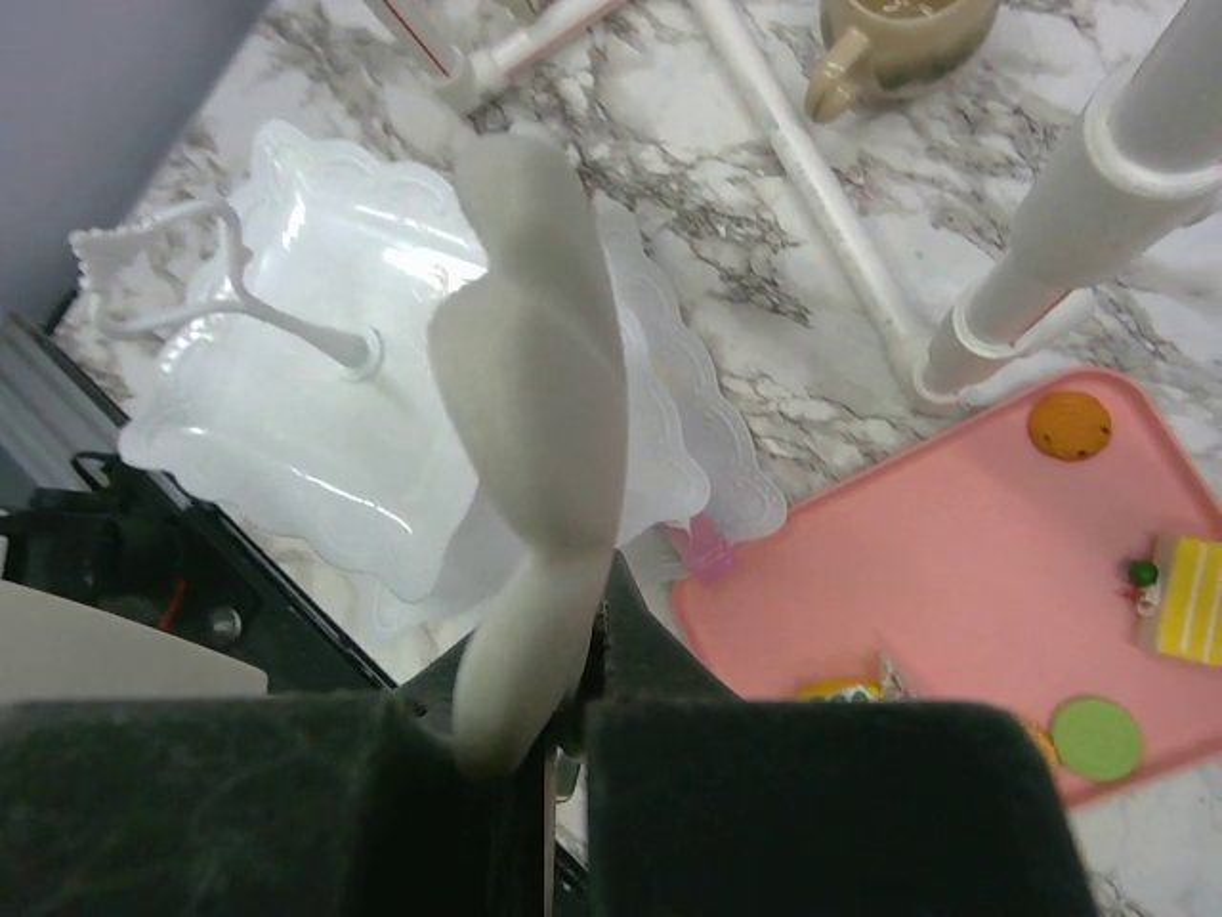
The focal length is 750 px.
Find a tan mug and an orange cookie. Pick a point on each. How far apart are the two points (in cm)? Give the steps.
Tan mug: pixel (892, 46), depth ≈ 42.4 cm
Orange cookie: pixel (1066, 425), depth ≈ 43.9 cm
Difference across the image ≈ 24.1 cm
Depth difference = 43.9 - 42.4 = 1.5 cm
Distance = √(difference across the image² + depth difference²) = √(24.1² + 1.5²) = 24.1 cm
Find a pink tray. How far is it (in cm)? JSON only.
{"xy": [965, 558], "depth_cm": 45.1}
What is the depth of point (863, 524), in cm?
46.8
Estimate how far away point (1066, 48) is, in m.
0.469
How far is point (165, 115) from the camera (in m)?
0.675
